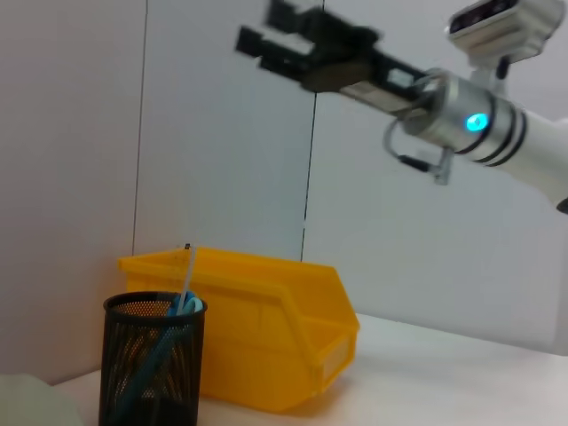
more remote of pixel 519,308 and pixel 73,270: Pixel 519,308.
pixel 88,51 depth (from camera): 52cm.
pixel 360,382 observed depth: 59cm.
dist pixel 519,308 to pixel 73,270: 62cm.
